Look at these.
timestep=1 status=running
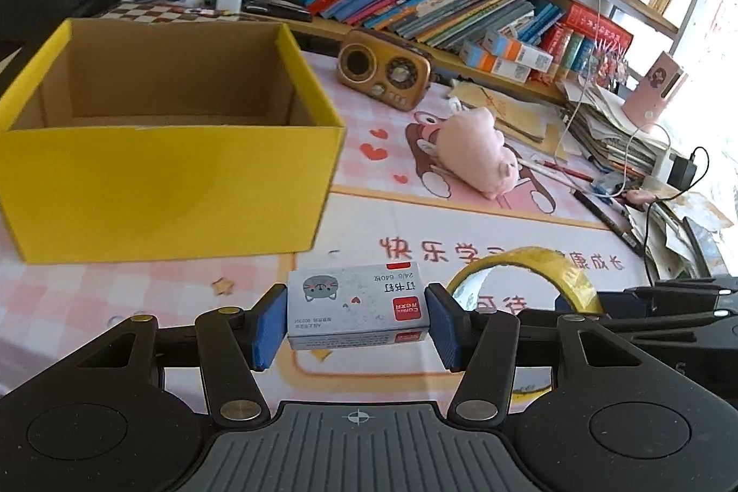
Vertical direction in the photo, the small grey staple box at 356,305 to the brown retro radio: up.
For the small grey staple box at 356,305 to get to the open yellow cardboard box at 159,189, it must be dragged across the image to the left.
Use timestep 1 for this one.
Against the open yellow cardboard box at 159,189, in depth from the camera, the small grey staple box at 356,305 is closer.
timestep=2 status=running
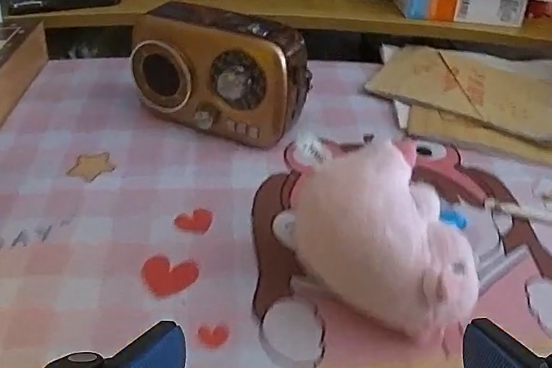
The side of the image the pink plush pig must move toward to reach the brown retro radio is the left.
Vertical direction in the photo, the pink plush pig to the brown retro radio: up.
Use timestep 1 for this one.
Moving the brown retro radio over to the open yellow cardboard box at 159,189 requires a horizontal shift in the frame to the left.
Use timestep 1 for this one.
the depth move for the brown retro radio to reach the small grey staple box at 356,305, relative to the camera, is closer
